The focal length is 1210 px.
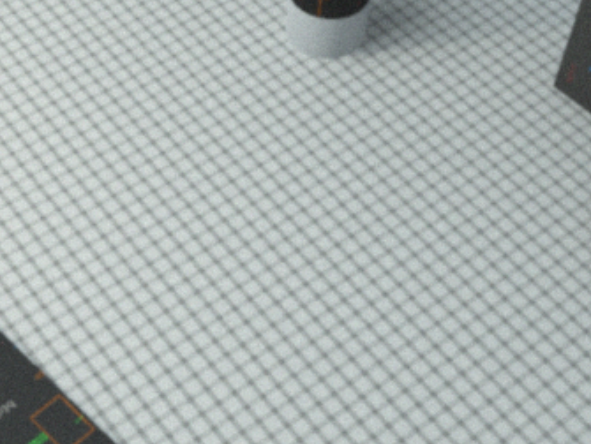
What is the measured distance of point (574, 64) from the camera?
0.862 metres

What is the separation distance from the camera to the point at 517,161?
847 mm

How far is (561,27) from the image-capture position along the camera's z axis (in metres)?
0.930

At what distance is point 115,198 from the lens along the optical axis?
809mm
